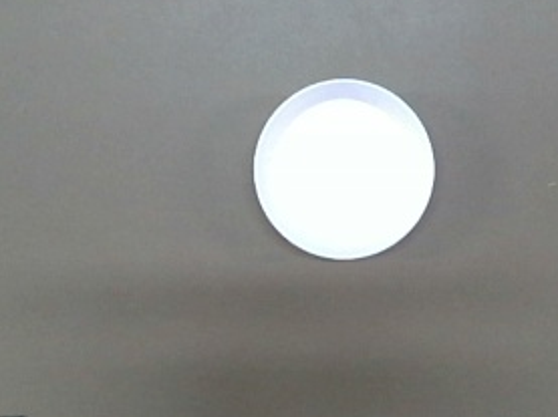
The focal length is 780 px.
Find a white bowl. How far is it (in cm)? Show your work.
Location: (345, 172)
Endpoints: (280, 234), (408, 105)
Size in pixels = √((408 − 280)² + (234 − 105)²) = 182 px
Real size ≈ 12.8 cm
Distance = focal length × real size / size in pixels = 780 × 12.8 / 182 = 54.9 cm
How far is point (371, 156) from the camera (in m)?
0.555
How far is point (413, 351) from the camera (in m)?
0.570
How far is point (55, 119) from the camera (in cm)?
56.2
